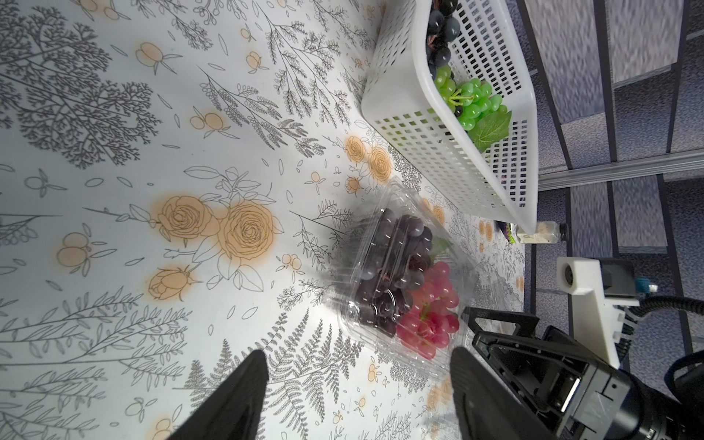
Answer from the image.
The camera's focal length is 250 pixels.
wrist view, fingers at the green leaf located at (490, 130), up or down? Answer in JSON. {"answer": "up"}
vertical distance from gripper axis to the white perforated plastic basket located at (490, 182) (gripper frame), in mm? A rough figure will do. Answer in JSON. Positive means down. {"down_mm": -2}
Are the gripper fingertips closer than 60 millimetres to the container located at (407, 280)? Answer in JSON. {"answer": false}
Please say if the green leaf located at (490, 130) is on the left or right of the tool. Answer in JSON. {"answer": "right"}
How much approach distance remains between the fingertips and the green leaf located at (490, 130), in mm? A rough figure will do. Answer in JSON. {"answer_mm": 372}
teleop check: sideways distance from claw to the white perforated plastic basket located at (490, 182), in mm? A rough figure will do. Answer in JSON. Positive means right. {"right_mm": 141}
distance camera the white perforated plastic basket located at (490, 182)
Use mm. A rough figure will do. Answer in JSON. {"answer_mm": 261}
